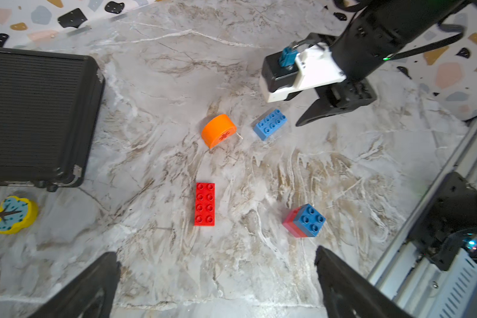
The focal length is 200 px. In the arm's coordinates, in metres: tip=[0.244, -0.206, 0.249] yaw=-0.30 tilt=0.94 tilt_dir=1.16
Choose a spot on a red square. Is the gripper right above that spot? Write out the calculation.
Red square: at (206, 188)
Where the gripper would land: (195, 255)
Offset right in the picture ≈ 0.013 m
Offset up in the picture ≈ 0.092 m
Picture right, in the arm's axes = (cos(yaw), sin(yaw)) = (cos(-0.30), sin(-0.30)) = (0.955, -0.296)
Picture up, in the arm's axes = (-sin(yaw), cos(yaw)) = (0.296, 0.955)
Move = offset right * picture right + offset up * picture up = 0.013 * (0.955, -0.296) + 0.092 * (0.296, 0.955) = (0.040, 0.084) m
New position = tip + move = (0.244, -0.206) + (0.040, 0.084) = (0.284, -0.122) m
Distance to move = sqrt(0.040^2 + 0.084^2) = 0.093 m
Lined up (within 0.02 m)? 0.093 >= 0.02, so no
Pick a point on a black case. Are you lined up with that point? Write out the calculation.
Black case: at (17, 101)
Where the gripper would land: (195, 255)
Offset right in the picture ≈ -0.278 m
Offset up in the picture ≈ 0.196 m
Picture right, in the arm's axes = (cos(yaw), sin(yaw)) = (cos(-0.30), sin(-0.30)) = (0.955, -0.296)
Picture up, in the arm's axes = (-sin(yaw), cos(yaw)) = (0.296, 0.955)
Move = offset right * picture right + offset up * picture up = -0.278 * (0.955, -0.296) + 0.196 * (0.296, 0.955) = (-0.207, 0.269) m
New position = tip + move = (0.244, -0.206) + (-0.207, 0.269) = (0.037, 0.063) m
Distance to move = sqrt((-0.207)^2 + 0.269^2) = 0.339 m
Lined up (within 0.02 m)? 0.339 >= 0.02, so no
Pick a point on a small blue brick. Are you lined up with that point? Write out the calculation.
Small blue brick: at (269, 124)
Where the gripper would land: (195, 255)
Offset right in the picture ≈ 0.135 m
Offset up in the picture ≈ 0.216 m
Picture right, in the arm's axes = (cos(yaw), sin(yaw)) = (cos(-0.30), sin(-0.30)) = (0.955, -0.296)
Picture up, in the arm's axes = (-sin(yaw), cos(yaw)) = (0.296, 0.955)
Move = offset right * picture right + offset up * picture up = 0.135 * (0.955, -0.296) + 0.216 * (0.296, 0.955) = (0.193, 0.166) m
New position = tip + move = (0.244, -0.206) + (0.193, 0.166) = (0.437, -0.040) m
Distance to move = sqrt(0.193^2 + 0.166^2) = 0.255 m
Lined up (within 0.02 m)? 0.255 >= 0.02, so no
